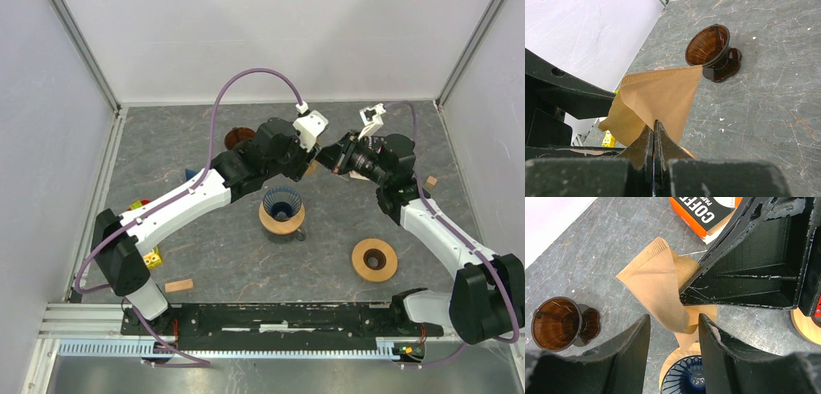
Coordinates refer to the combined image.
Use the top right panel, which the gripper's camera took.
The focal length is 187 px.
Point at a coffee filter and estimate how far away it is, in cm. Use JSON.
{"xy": [664, 95], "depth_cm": 14.6}
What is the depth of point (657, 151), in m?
0.088
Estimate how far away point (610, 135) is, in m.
0.625
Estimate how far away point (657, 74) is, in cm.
14.4
